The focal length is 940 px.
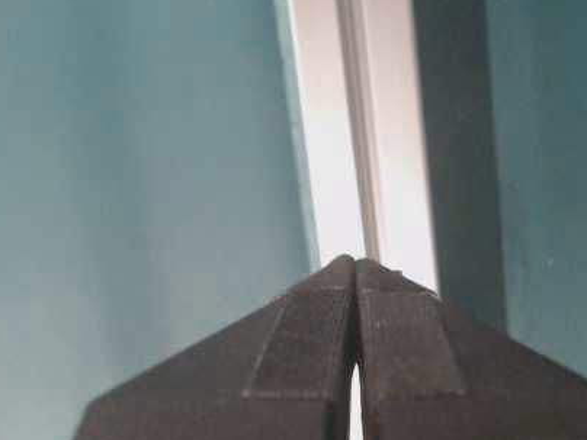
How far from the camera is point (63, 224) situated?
29.8 centimetres

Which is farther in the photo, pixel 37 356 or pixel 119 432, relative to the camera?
pixel 37 356

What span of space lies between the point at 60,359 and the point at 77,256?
1.46 inches

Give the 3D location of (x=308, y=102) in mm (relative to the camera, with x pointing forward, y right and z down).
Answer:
(238, 4, -30)

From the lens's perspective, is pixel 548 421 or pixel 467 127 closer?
pixel 548 421

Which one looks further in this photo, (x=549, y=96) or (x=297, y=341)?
(x=549, y=96)

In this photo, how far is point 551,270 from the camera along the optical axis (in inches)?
11.41

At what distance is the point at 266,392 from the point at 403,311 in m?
0.032

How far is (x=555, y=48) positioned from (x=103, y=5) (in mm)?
130

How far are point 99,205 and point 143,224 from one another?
0.014 meters

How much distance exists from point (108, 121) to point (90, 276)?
0.167 ft

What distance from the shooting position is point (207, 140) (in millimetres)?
286

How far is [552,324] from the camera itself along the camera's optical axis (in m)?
0.295

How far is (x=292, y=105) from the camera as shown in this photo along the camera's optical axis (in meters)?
0.277

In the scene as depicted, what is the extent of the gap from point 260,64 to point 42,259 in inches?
3.69

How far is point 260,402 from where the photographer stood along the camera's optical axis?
0.297 feet

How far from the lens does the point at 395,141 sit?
242 mm

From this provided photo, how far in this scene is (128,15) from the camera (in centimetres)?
27.6

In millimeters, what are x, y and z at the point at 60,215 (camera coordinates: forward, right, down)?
(298, -72, -1)

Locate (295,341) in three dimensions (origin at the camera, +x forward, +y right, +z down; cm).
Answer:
(10.9, 0.0, 1.4)

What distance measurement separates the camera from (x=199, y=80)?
28.0 centimetres
